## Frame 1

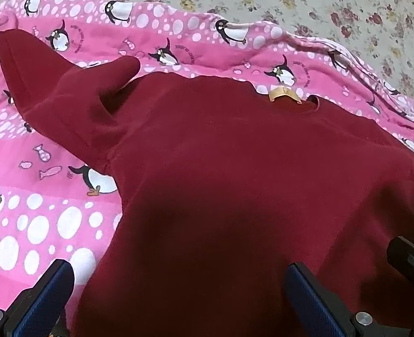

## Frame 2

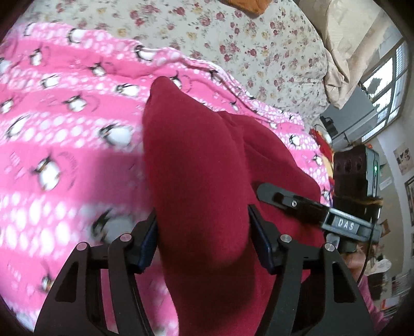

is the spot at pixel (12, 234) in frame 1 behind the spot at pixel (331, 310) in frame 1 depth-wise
Yes.
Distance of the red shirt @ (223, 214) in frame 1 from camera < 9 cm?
No.
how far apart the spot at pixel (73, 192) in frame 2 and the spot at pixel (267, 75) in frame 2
60.4 cm.
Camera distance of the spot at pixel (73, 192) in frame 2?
13.3 cm.
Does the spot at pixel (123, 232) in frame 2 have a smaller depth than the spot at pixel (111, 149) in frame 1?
Yes.
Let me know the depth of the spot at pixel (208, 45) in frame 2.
33.0 cm.
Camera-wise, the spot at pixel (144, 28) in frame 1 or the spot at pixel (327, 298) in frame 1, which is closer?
The spot at pixel (327, 298) in frame 1.
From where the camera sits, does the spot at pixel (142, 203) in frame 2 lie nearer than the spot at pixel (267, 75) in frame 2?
Yes.
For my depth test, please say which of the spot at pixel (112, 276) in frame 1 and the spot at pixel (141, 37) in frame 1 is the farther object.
The spot at pixel (141, 37) in frame 1.
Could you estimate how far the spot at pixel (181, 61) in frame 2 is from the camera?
30.9 cm.
